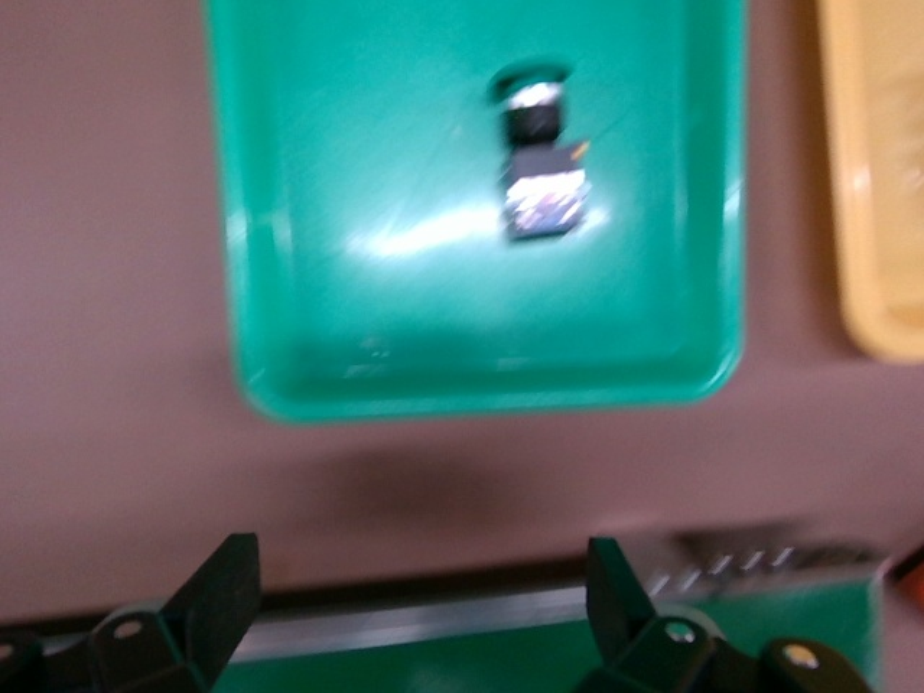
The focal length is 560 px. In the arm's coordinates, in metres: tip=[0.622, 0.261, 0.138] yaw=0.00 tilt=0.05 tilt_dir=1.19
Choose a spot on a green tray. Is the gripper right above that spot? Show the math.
Green tray: at (361, 316)
Spot straight below the gripper: (439, 439)
Gap right in the image ≈ -0.039 m
Gap up in the image ≈ 0.067 m
Image right, in the arm's axes = (cos(yaw), sin(yaw)) = (cos(0.00), sin(0.00)) = (1.000, 0.000)
Image up, in the arm's axes = (-sin(yaw), cos(yaw)) = (0.000, 1.000)
Move = gap right × image right + gap up × image up = -0.039 × (1.000, 0.000) + 0.067 × (0.000, 1.000) = (-0.039, 0.067) m
Goal = tip + move = (0.622, 0.261) + (-0.039, 0.067) = (0.583, 0.328) m
Distance to move = √((-0.039)² + 0.067²) = 0.078 m
Lined up (within 0.02 m)? 0.078 ≥ 0.02, so no
